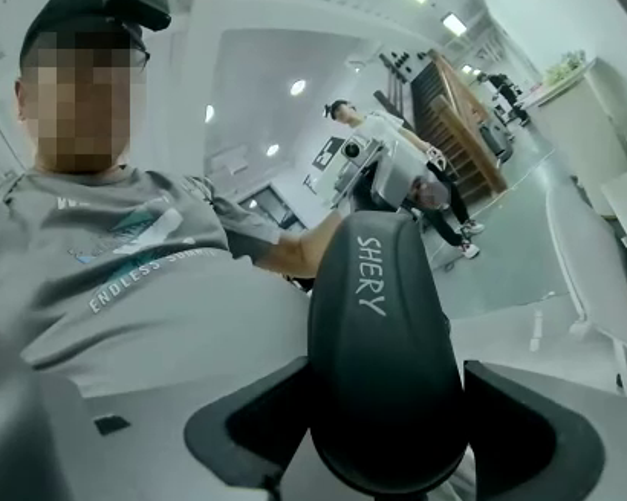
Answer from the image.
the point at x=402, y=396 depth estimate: 8cm
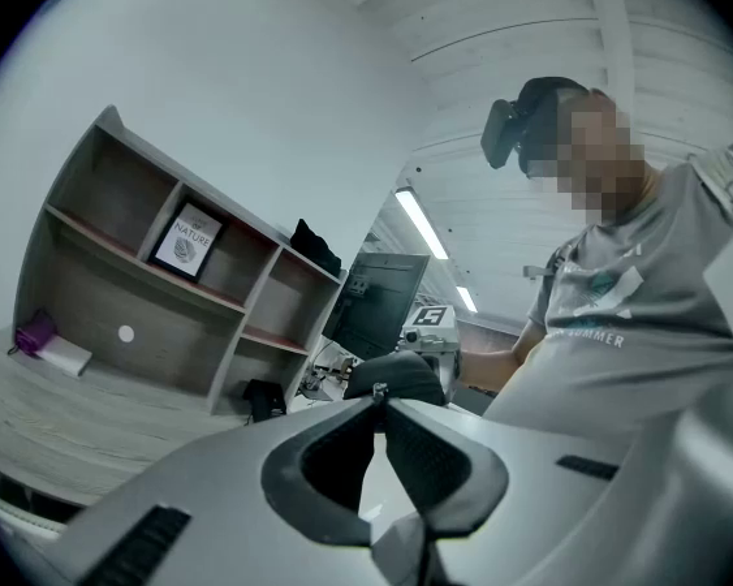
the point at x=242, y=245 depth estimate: 59cm
